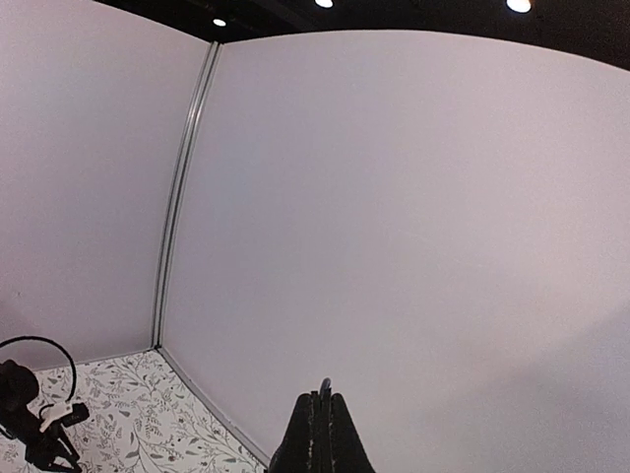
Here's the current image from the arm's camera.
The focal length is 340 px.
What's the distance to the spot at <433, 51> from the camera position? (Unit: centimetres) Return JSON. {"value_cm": 46.3}
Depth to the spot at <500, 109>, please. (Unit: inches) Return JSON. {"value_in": 16.0}
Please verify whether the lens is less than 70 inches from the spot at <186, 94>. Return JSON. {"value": true}
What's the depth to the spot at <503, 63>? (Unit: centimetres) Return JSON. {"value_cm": 39.7}
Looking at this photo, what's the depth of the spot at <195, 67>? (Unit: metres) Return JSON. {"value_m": 0.805}
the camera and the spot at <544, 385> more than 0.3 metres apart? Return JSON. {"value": true}
